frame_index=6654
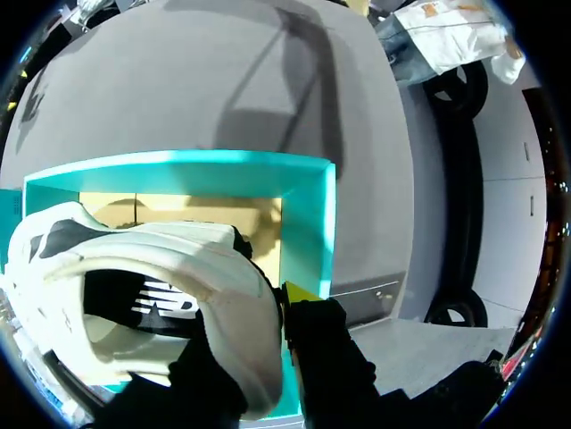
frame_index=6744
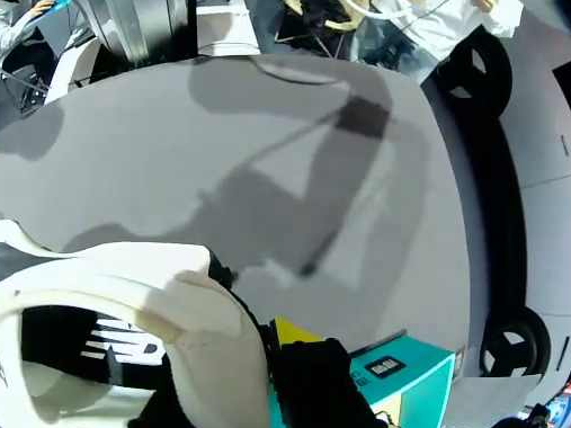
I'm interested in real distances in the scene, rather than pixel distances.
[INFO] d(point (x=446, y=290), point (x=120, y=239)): 26.6 in
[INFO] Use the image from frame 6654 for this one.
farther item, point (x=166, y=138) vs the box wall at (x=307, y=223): point (x=166, y=138)
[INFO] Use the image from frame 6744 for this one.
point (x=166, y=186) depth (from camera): 13.3 in
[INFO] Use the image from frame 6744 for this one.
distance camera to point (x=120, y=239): 12.0 in
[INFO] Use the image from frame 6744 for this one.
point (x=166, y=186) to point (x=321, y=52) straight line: 60.9 in
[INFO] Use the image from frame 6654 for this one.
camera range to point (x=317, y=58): 10.6 in
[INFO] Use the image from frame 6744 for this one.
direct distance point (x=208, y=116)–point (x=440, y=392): 25.8 in
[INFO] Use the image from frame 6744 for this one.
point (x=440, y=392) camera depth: 10.8 in
